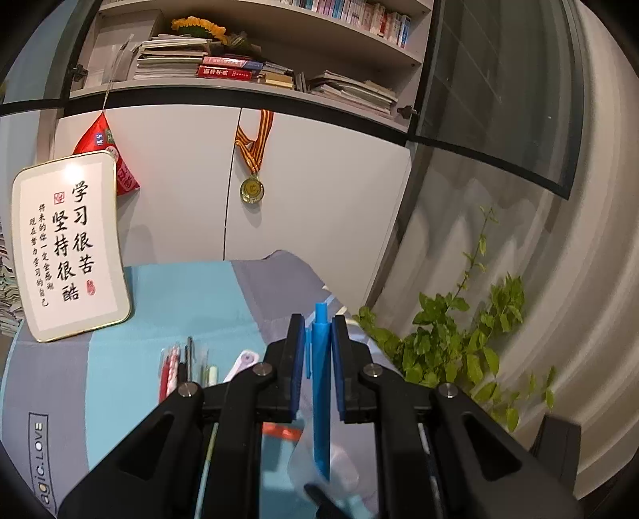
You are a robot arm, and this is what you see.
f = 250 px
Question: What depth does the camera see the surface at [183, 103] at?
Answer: 16.1 in or so.

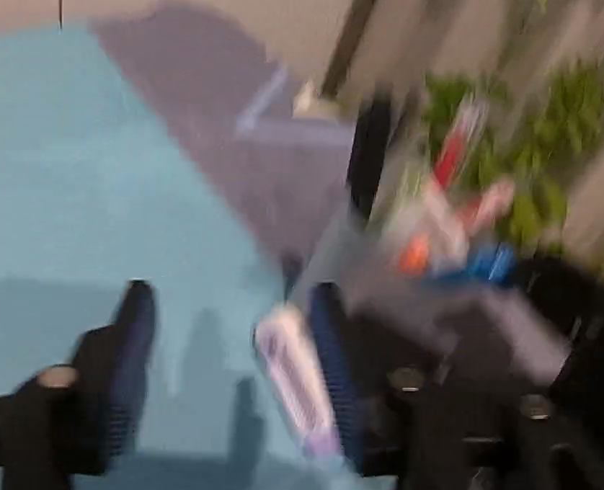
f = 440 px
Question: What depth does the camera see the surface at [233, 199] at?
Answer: 11.2 in or so.

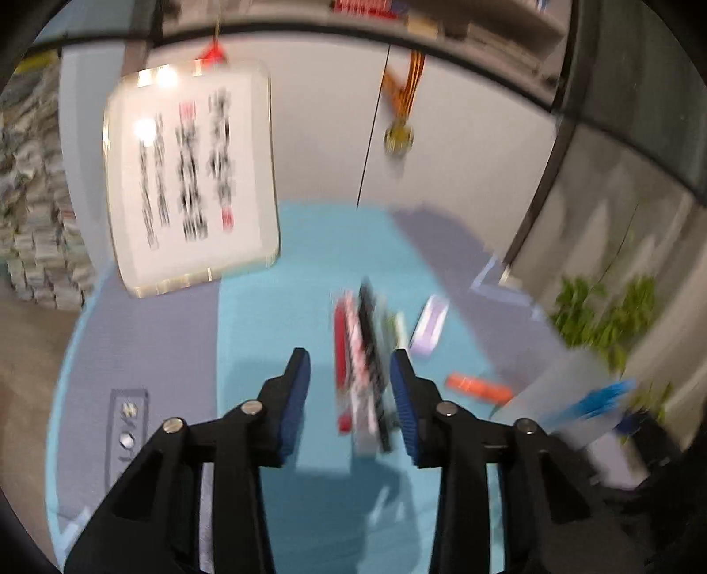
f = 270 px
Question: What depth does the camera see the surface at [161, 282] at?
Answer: 9.3 in or so.

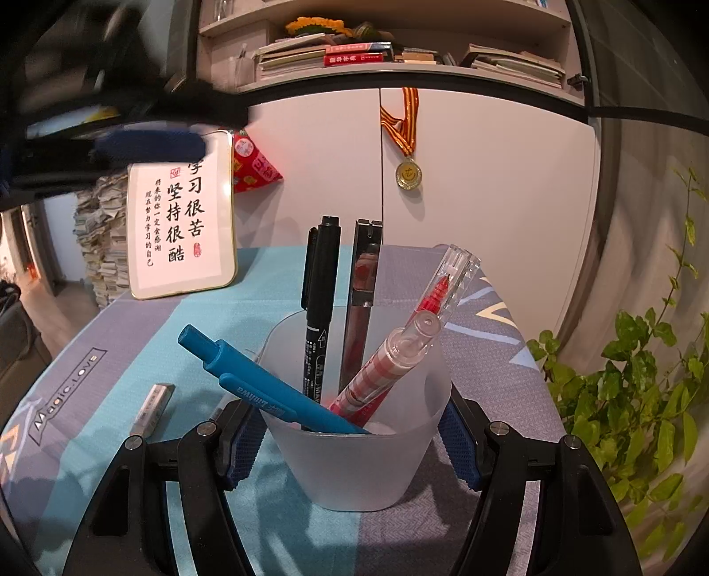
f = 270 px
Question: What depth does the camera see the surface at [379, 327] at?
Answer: 5.3 in or so.

